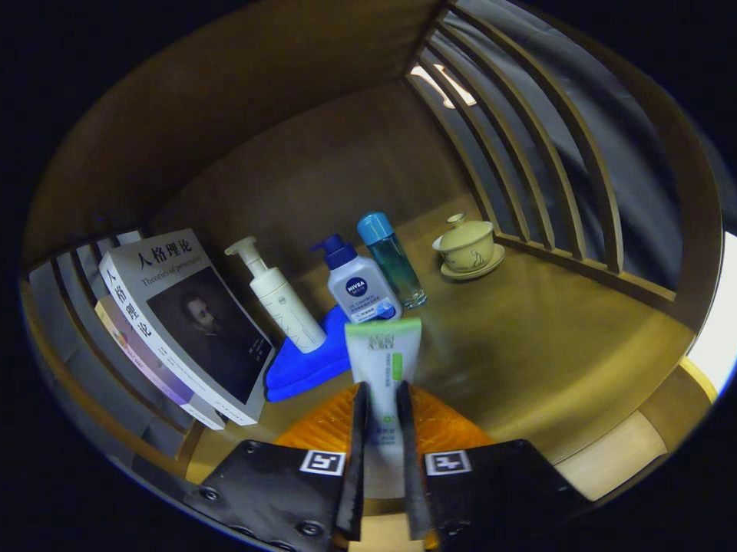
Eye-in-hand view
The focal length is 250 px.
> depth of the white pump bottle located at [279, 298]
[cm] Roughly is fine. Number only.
28
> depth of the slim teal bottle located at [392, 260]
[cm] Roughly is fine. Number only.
28
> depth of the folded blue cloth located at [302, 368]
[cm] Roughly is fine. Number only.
25
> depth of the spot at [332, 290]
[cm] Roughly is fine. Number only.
27
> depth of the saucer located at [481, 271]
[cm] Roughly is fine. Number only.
28
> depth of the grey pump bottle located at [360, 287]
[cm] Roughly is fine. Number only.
27
